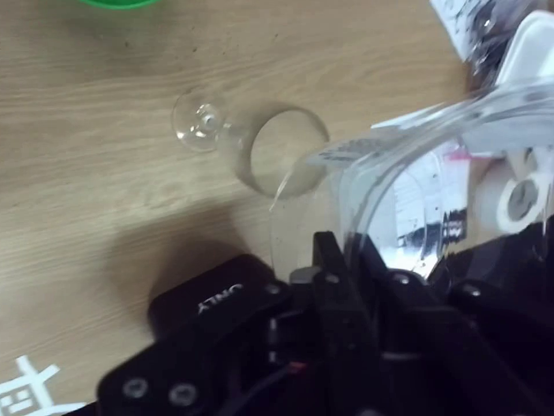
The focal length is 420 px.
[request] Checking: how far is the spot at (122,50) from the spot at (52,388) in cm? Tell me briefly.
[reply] 42.0 cm
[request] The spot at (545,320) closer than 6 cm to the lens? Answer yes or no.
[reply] No
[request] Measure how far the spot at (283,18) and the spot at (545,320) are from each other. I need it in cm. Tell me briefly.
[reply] They're about 48.5 cm apart.
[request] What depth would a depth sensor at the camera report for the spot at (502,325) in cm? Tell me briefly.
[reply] The camera is 11.1 cm from the spot at (502,325).
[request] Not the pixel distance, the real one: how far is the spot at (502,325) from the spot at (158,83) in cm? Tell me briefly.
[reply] I get 43.8 cm.
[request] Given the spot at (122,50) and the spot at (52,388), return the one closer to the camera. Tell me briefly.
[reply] The nearer one is the spot at (122,50).
